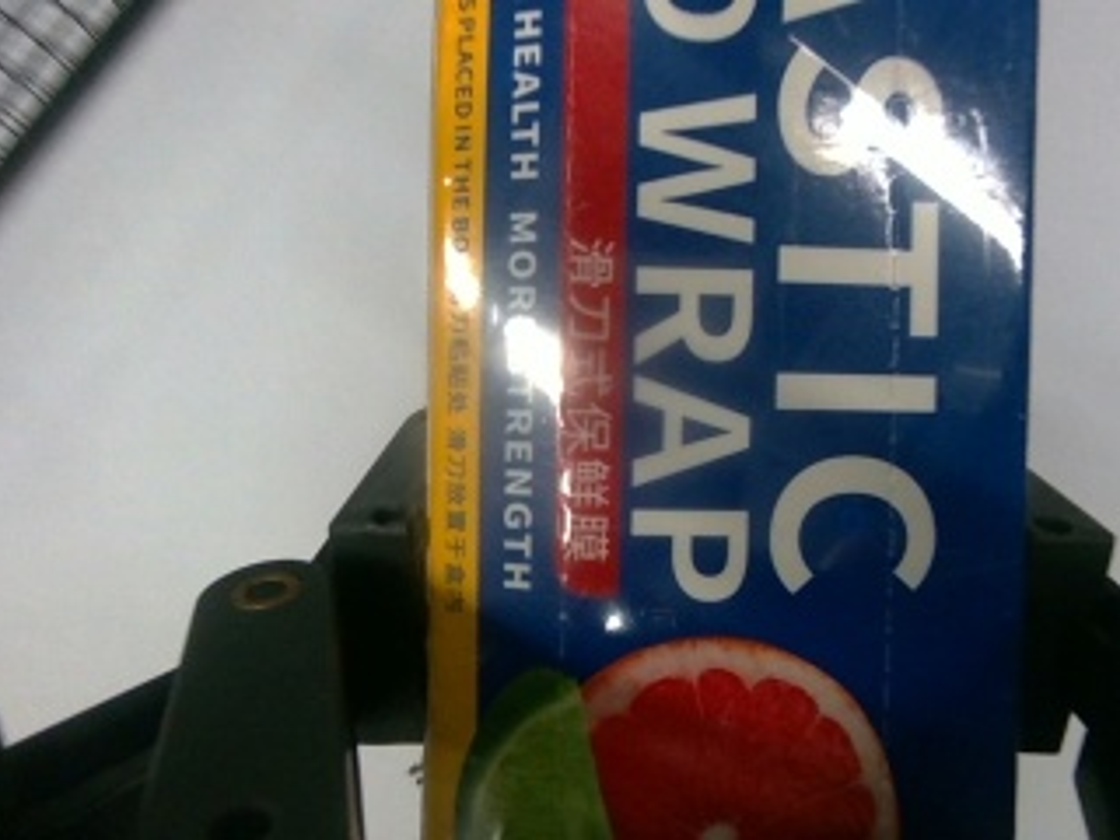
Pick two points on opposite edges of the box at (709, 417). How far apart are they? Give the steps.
Real span ≈ 4.5 cm
Edge pixels: (433, 414), (1025, 421)
Apparent span = √((1025 - 433)² + (421 - 414)²) = 592 px
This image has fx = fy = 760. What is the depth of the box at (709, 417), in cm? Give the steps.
Depth = focal length · real span / apparent span = 760 · 4.5 / 592 = 5.8 cm
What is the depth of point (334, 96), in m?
0.248
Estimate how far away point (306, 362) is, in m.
0.235
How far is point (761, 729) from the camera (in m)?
0.059
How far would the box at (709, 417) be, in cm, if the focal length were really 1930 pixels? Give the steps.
Depth = focal length · real span / apparent span = 1930 · 4.5 / 592 = 14.7 cm
